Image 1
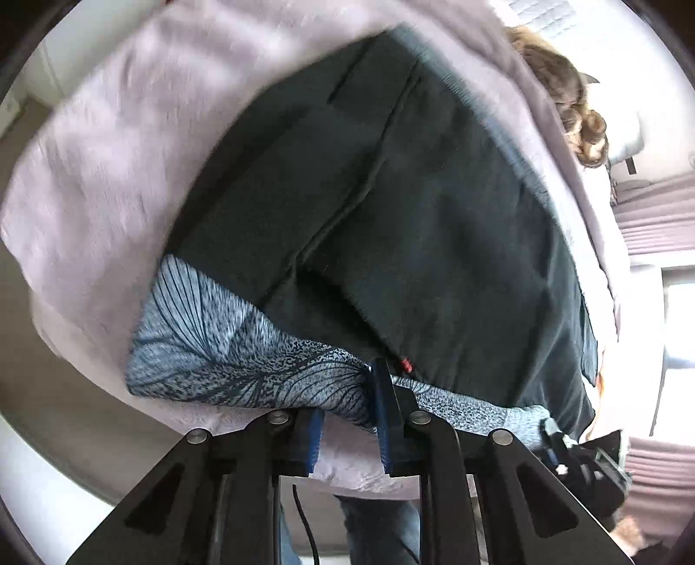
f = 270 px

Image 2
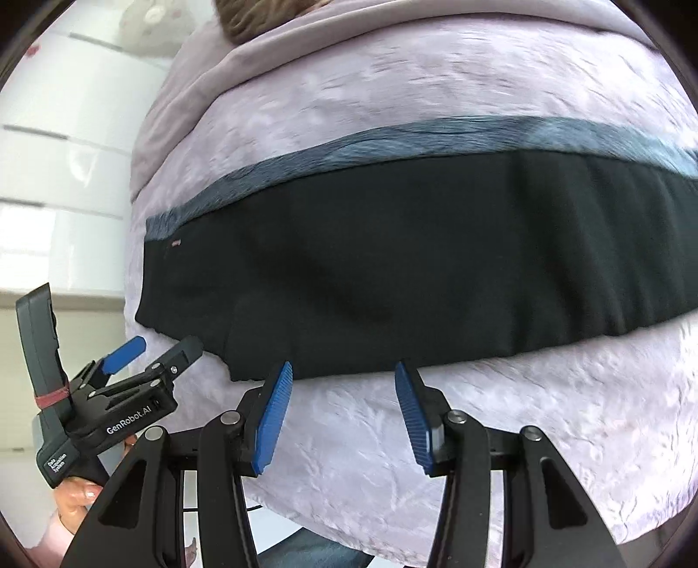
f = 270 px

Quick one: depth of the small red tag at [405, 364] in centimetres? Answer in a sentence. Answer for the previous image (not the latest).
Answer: Along the camera's viewing axis, the small red tag at [405, 364] is 12.7 cm out.
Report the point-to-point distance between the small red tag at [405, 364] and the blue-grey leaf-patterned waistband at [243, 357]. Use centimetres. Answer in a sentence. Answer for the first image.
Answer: The small red tag at [405, 364] and the blue-grey leaf-patterned waistband at [243, 357] are 7.6 cm apart.
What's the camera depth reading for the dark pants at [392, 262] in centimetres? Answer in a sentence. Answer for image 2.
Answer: Along the camera's viewing axis, the dark pants at [392, 262] are 17.3 cm out.
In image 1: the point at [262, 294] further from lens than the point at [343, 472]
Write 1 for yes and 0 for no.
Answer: 0
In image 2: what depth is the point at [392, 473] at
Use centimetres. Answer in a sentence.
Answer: The distance from the camera to the point at [392, 473] is 16.3 cm.
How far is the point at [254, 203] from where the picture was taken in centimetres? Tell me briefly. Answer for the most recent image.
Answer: The point at [254, 203] sits 23.5 cm from the camera.
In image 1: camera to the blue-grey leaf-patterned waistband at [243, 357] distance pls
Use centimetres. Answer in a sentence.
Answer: The image puts the blue-grey leaf-patterned waistband at [243, 357] at a depth of 9.4 cm.
